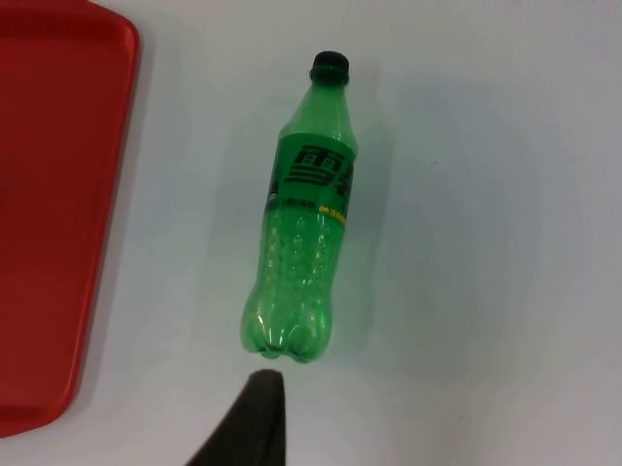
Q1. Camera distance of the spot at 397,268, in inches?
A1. 17.8 inches.

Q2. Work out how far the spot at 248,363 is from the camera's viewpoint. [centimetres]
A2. 43.7 centimetres.

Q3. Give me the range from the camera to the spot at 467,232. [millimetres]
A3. 458 millimetres.

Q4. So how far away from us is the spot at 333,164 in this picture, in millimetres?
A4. 422 millimetres.

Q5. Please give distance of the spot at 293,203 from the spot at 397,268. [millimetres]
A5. 101 millimetres.

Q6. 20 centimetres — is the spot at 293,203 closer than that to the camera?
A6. No.

